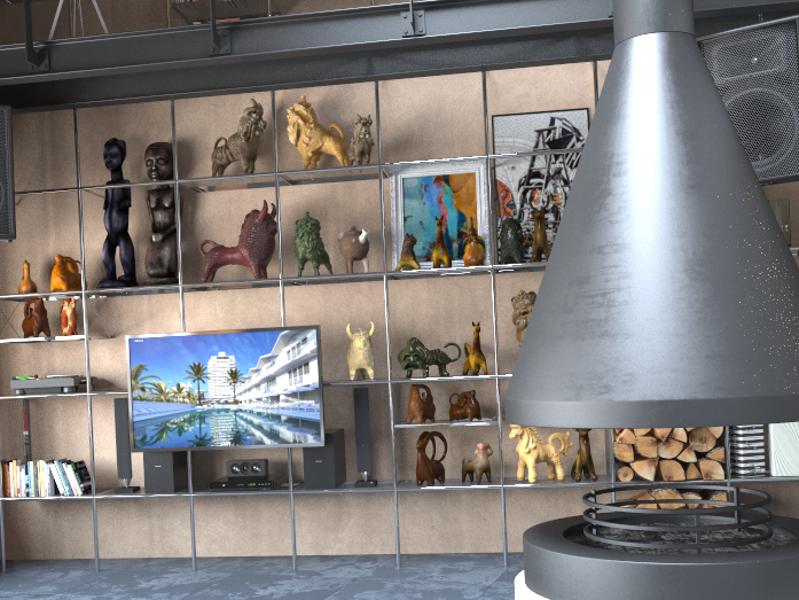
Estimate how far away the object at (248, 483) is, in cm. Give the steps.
Endpoints: (209, 484), (287, 483)
Actual size ~ 43.5 cm
Apparent size = sqrt((287 - 209)**2 + (484 - 483)**2) = 78 px
Focal length ~ 1020 px
Depth = focal length * actual size / apparent size = 1020 * 43.5 / 78 = 568.8 cm
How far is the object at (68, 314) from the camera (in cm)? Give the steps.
Endpoints: (67, 297), (70, 335)
Actual size ~ 22.3 cm
Apparent size = sqrt((70 - 67)**2 + (335 - 297)**2) = 38 px
Depth = focal length * actual size / apparent size = 1020 * 22.3 / 38 = 598.6 cm
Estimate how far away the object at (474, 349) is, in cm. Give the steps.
Endpoints: (474, 322), (477, 375)
Actual size ~ 28.7 cm
Apparent size = sqrt((477 - 474)**2 + (375 - 322)**2) = 53 px
Depth = focal length * actual size / apparent size = 1020 * 28.7 / 53 = 552.3 cm
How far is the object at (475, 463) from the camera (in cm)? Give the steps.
Endpoints: (478, 443), (478, 484)
Actual size ~ 21.8 cm
Apparent size = 484 - 443 = 41 px
Depth = focal length * actual size / apparent size = 1020 * 21.8 / 41 = 542.3 cm
